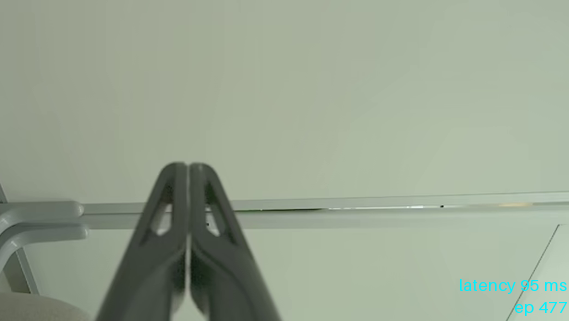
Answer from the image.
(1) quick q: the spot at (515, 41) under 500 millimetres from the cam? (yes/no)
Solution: no
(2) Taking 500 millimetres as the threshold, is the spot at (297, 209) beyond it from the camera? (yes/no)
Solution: yes
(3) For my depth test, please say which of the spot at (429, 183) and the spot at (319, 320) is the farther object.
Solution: the spot at (319, 320)
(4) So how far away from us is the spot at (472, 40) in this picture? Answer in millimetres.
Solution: ~773 millimetres
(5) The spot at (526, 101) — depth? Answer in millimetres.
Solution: ~851 millimetres
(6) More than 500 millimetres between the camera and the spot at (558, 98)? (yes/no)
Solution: yes
